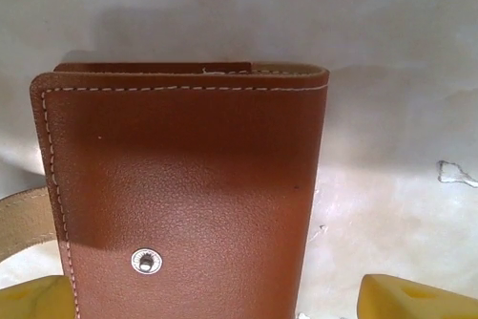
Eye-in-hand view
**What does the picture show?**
A brown leather wallet-like case with a metal snap stud lies on a pale, marbled surface, with two yellow gripper fingertips at the bottom edges.

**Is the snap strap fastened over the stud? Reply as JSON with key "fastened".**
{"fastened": false}

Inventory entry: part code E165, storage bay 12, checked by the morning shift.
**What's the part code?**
The part code is E165.

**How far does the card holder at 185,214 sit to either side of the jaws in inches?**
0.3 left

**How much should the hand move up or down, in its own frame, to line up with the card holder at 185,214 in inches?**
0.5 up

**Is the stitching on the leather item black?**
No, it's whitish.

